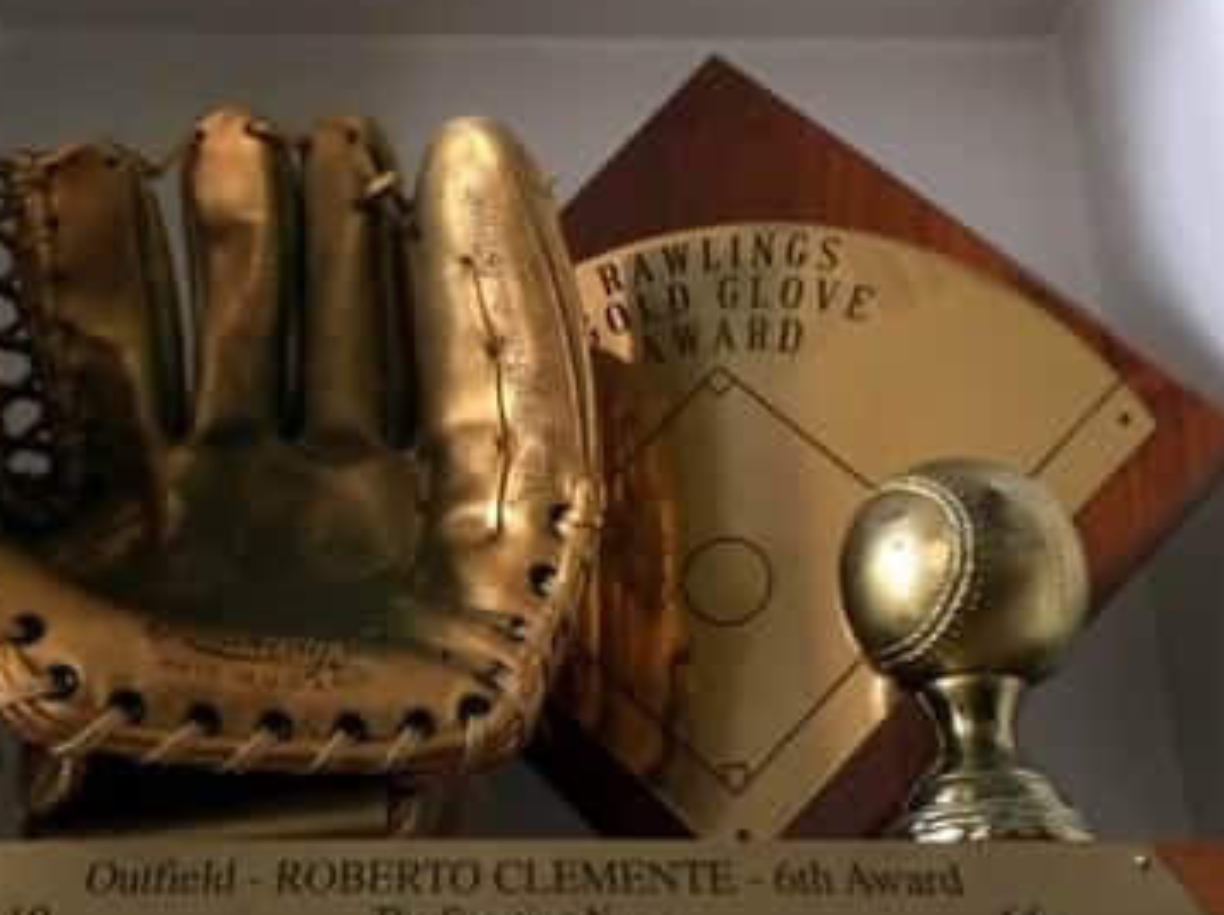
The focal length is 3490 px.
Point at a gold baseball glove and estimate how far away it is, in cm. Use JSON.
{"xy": [166, 454], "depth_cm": 112.4}
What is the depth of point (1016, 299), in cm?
122.8
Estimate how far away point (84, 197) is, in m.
1.13
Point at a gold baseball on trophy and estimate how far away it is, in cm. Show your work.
Pixel: (968, 635)
Opposite edges: (948, 460), (992, 837)
Apparent size = √((992 − 948)² + (837 − 460)²) = 380 px
Real size ≈ 11.3 cm
Distance = focal length × real size / apparent size = 3490 × 11.3 / 380 = 103.8 cm
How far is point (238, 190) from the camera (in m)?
1.14
